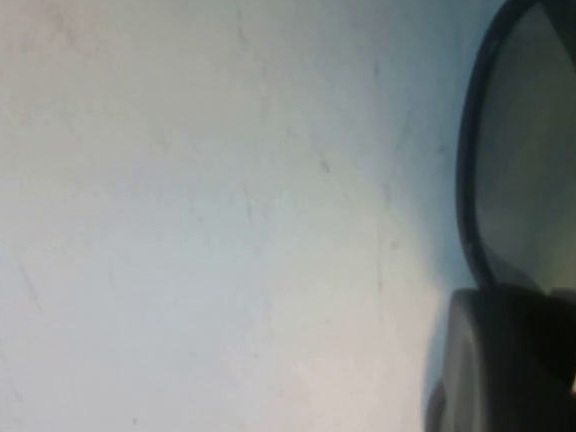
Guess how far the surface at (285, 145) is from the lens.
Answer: Around 12.8 cm.
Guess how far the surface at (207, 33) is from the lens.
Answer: Around 12.0 cm.
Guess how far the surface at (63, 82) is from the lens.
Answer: Around 12.5 cm.
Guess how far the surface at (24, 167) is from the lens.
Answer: Around 13.3 cm.
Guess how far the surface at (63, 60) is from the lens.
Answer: Around 12.4 cm.
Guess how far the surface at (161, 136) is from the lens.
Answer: Around 12.8 cm.
